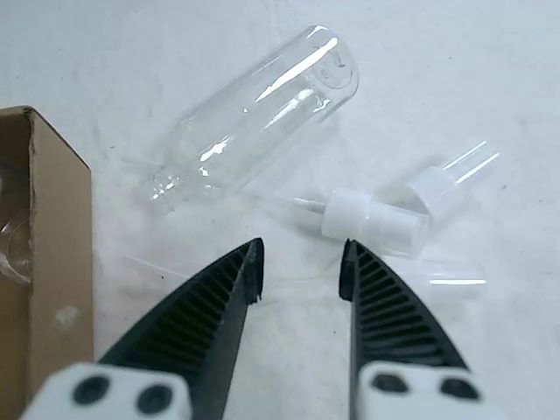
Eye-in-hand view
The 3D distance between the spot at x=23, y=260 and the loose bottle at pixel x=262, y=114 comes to 13.8 cm.
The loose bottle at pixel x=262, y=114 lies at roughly 21.7 cm from the camera.
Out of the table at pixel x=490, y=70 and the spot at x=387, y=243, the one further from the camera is the table at pixel x=490, y=70.
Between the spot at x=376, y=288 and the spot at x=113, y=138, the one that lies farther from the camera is the spot at x=113, y=138.
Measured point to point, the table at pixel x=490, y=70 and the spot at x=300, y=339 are 18.0 cm apart.
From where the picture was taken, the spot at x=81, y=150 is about 21.5 cm away.
